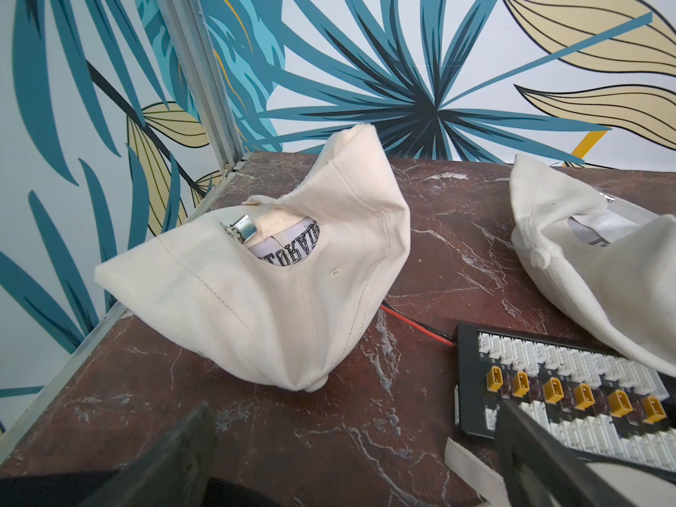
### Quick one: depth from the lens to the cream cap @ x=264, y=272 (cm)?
Approximately 21.6 cm.

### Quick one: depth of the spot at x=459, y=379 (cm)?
Approximately 17.3 cm.

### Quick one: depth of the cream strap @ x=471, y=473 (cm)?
Approximately 15.4 cm.

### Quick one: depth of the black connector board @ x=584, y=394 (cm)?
Approximately 15.7 cm.

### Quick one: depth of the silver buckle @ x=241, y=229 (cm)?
Approximately 24.3 cm.

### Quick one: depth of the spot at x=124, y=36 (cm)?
Approximately 31.0 cm.

